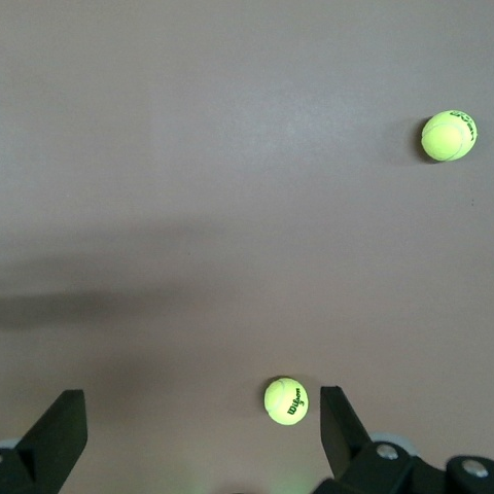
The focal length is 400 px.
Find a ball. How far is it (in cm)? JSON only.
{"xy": [450, 131], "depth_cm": 51.8}
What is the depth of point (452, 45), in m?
0.54
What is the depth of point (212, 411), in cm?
66.1
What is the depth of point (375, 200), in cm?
58.9
